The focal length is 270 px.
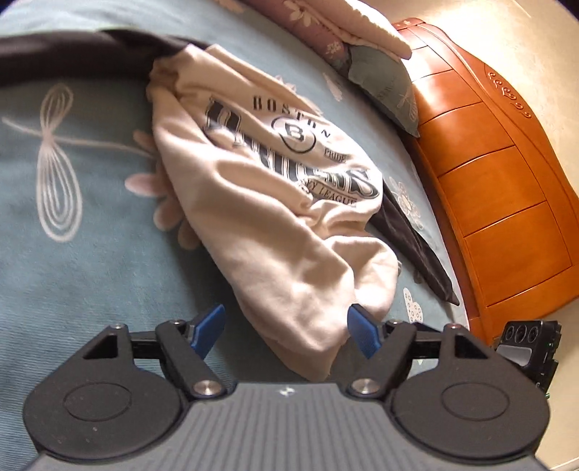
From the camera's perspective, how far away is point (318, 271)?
18.6 centimetres

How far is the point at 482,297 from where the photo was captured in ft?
2.37

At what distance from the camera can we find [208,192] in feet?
0.52

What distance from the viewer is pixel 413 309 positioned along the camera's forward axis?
16.75 inches

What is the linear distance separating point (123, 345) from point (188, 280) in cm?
10.1

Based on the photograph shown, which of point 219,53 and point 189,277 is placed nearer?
point 189,277

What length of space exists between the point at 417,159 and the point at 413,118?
0.18 metres

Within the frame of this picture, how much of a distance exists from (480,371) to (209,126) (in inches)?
9.87

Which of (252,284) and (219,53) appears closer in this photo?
(252,284)

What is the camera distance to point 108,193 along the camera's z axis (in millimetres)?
150

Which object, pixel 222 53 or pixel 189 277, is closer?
pixel 189 277

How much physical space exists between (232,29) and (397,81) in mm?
687

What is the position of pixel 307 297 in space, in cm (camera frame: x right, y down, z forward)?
(1.3, 3.4, 17.0)

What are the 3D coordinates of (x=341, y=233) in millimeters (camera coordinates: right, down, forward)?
(56, -11, 272)

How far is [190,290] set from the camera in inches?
6.74

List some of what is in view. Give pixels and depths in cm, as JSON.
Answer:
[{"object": "carved orange wooden headboard", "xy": [499, 180], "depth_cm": 74.9}, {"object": "blue bedspread", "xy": [90, 253], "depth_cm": 13.0}, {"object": "grey-green pillow", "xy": [387, 79], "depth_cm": 78.2}]

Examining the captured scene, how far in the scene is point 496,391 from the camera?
44 mm

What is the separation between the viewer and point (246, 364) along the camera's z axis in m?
0.18
